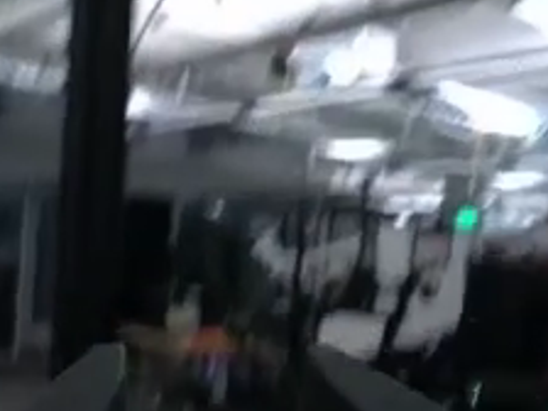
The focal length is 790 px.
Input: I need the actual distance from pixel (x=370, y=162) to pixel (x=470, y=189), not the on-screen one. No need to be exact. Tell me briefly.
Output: About 62 cm, straight-line.
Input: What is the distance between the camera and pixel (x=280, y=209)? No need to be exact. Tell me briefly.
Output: It's 466 cm away.
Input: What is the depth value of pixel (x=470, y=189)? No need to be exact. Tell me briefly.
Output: 492 cm or so.
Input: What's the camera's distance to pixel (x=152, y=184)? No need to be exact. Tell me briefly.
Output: Close to 454 cm.
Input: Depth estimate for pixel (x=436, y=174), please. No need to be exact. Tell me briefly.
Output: That's 491 cm.
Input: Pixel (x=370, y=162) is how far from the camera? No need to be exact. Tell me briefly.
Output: I'd estimate 483 cm.
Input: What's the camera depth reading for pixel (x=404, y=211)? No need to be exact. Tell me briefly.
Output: 484 cm or so.
